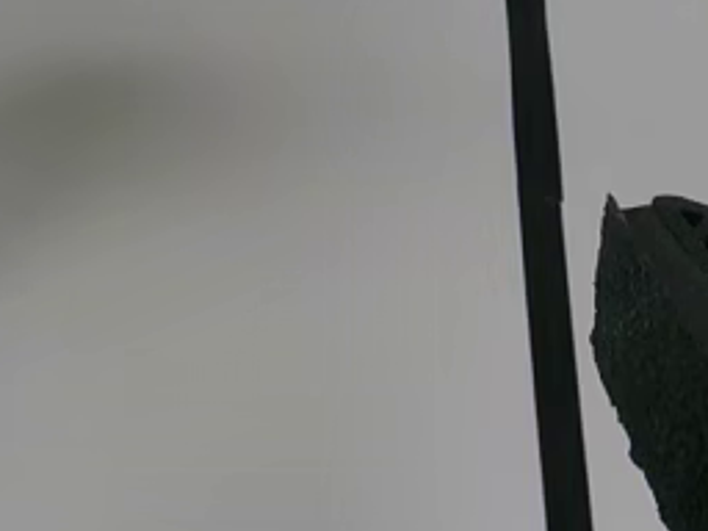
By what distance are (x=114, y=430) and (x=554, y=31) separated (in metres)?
0.27

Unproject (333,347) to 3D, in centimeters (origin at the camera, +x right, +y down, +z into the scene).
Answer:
(-0.9, 3.2, 44.7)

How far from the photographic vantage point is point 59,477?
423 mm

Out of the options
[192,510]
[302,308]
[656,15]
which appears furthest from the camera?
[656,15]

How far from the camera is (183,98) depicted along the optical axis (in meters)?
0.48

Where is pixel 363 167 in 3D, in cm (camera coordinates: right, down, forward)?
(0.4, -4.4, 47.5)

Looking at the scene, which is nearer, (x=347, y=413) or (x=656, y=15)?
(x=347, y=413)

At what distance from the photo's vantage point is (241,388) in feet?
1.44

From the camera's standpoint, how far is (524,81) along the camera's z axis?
495 mm

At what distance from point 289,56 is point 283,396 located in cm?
15.6

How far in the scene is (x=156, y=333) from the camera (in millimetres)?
444

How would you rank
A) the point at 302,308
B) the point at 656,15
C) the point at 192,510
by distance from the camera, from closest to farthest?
the point at 192,510
the point at 302,308
the point at 656,15

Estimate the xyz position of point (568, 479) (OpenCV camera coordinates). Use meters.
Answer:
(0.083, 0.082, 0.435)

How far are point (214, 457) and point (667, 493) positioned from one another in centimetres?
34.4

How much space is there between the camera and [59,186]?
46.3 cm

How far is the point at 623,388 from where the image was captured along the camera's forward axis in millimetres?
111

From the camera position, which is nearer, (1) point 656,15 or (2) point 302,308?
(2) point 302,308

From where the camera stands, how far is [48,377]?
0.43 metres

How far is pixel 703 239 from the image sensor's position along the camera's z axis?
0.10 meters

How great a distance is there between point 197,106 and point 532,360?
18.2 cm

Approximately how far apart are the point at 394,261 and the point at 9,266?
0.16 meters

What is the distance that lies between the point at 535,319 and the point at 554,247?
0.111ft
